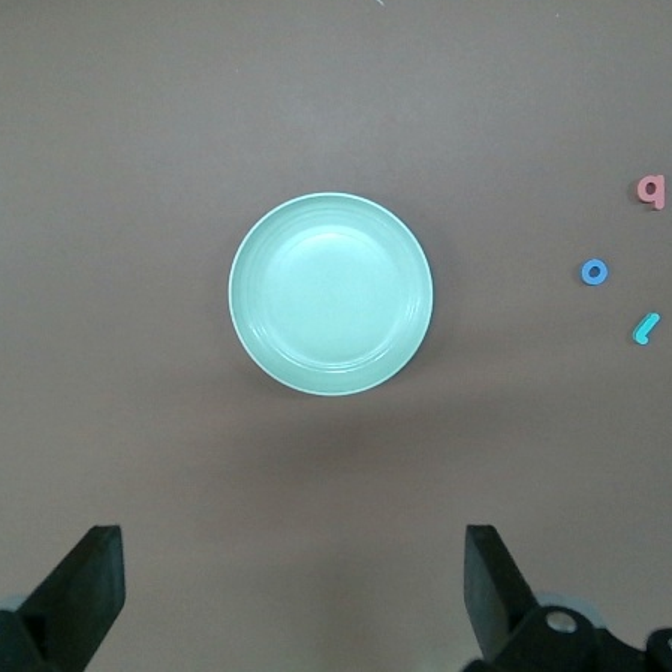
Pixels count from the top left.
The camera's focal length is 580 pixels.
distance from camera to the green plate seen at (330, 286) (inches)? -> 22.8
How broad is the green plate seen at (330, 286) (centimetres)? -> 19.5
